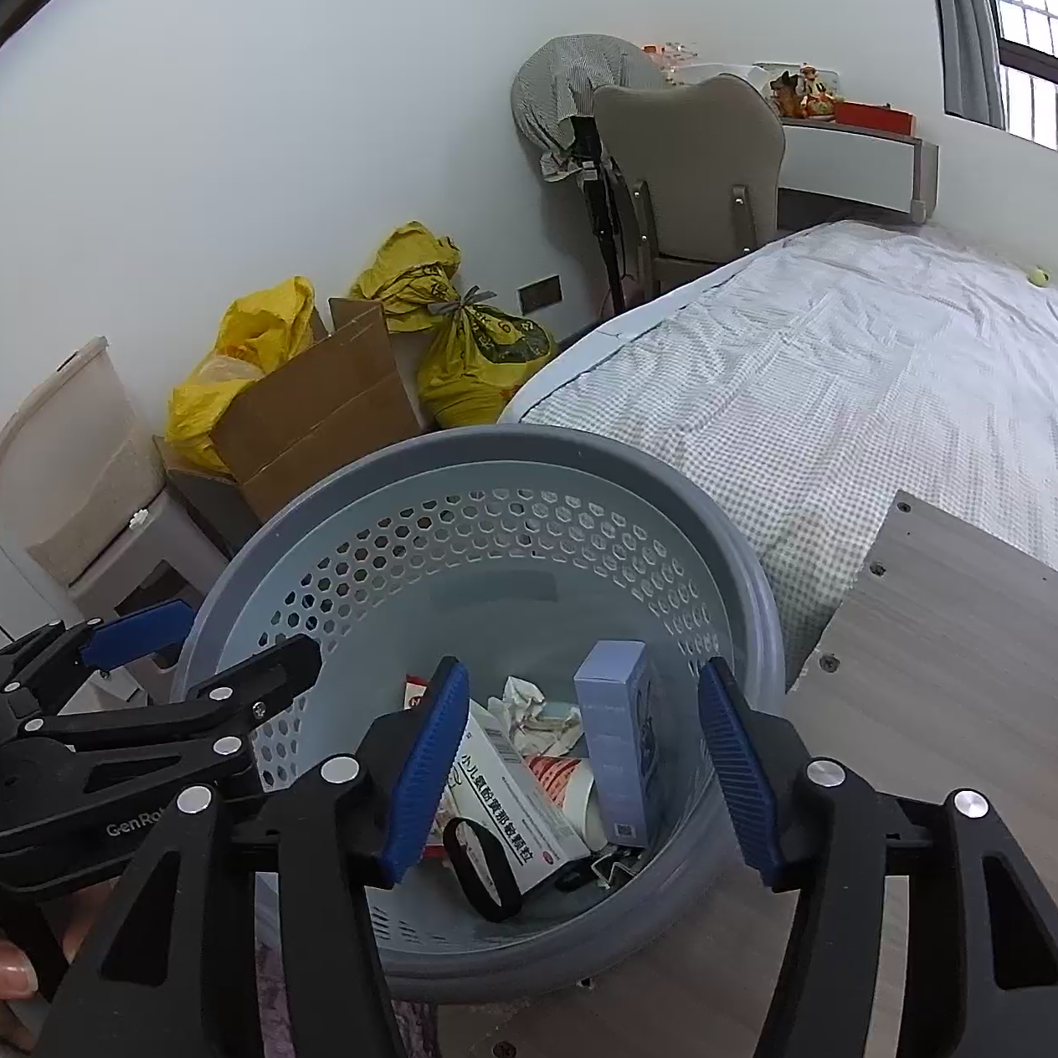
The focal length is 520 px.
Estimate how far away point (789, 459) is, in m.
0.40
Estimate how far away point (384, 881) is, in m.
0.06
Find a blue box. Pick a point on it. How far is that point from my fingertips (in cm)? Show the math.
Where the fingertips would meet: pixel (586, 695), depth: about 12.9 cm
Blue box: pixel (614, 683), depth: about 27.9 cm
Ahead = object depth - fingertip depth = 27.9 - 12.9 = 15.0 cm
Right of the fingertips: about 1.7 cm
Down from the fingertips: about 3.5 cm
Total distance = sqrt(ahead^2 + right^2 + down^2) = sqrt(15.0^2 + 1.7^2 + 3.5^2) = 15.5 cm
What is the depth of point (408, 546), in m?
0.30
